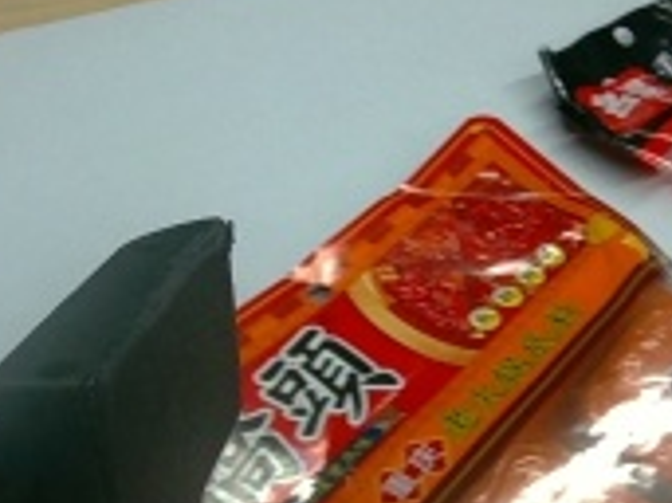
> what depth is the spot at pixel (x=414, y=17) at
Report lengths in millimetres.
about 378 millimetres
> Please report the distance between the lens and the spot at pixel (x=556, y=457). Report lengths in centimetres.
about 20 centimetres
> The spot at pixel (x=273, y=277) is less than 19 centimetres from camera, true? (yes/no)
no
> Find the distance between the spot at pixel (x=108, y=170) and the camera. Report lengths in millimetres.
about 308 millimetres
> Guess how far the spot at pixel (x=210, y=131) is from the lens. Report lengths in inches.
about 13 inches
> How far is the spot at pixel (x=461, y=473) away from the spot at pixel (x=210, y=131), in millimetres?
about 171 millimetres
